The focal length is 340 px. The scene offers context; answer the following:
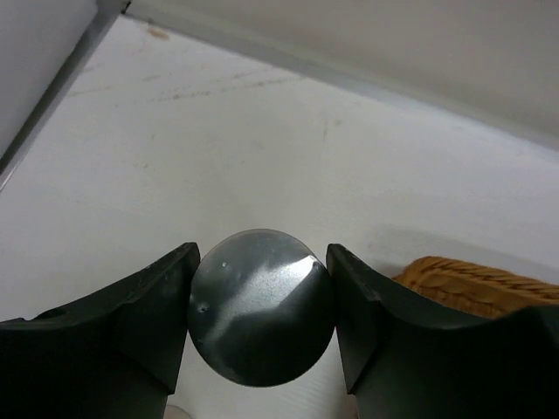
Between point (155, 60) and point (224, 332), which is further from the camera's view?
point (155, 60)

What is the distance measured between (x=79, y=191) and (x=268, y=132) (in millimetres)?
208

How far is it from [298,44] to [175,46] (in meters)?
0.149

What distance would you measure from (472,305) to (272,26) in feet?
1.244

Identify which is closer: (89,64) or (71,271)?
(71,271)

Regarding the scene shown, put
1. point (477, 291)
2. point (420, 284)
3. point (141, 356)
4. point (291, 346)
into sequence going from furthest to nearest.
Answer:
point (477, 291), point (420, 284), point (291, 346), point (141, 356)

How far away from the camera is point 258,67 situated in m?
0.403

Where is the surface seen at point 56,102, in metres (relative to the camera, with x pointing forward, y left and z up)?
(0.377, 0.242, 0.125)

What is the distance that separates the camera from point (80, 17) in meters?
0.441

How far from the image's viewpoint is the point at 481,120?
0.406 metres

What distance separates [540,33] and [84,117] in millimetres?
457

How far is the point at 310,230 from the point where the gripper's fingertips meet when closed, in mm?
203

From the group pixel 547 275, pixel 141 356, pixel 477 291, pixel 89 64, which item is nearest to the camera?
pixel 141 356

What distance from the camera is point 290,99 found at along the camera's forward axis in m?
0.393

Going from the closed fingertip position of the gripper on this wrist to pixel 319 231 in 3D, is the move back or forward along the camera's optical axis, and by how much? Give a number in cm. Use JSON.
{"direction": "forward", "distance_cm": 19.9}

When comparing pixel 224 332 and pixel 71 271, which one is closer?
pixel 224 332

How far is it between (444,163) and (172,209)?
300 millimetres

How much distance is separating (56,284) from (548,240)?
503mm

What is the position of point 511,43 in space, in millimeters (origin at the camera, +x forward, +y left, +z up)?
(322, -228, 164)

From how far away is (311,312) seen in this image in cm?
11.7

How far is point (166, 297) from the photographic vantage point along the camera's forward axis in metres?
0.110

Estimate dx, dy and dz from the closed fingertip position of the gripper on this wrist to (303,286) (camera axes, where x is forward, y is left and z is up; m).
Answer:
(-0.031, -0.015, -0.009)

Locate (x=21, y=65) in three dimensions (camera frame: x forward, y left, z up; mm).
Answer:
(391, 292, 173)

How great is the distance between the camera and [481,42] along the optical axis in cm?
33.2

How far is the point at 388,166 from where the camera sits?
374 mm

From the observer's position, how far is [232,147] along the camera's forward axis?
0.371 meters

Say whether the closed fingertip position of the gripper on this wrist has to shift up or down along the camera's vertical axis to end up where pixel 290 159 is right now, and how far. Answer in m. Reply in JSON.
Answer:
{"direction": "up", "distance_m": 0.076}
